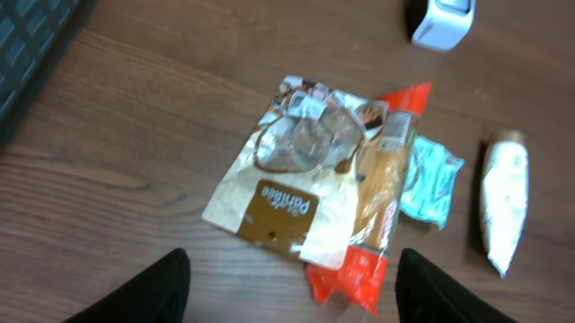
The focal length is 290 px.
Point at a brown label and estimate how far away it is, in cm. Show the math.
Pixel: (282, 207)
Endpoints: (249, 205), (309, 227)
Apparent size = √((309 - 249)² + (227 - 205)²) = 64 px
True size ≈ 6.7 cm
Distance = focal length × true size / apparent size = 290 × 6.7 / 64 = 30.4 cm
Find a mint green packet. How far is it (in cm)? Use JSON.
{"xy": [434, 165], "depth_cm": 39.4}
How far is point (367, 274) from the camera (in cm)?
28.8
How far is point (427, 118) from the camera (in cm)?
46.3
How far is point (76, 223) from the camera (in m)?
0.281
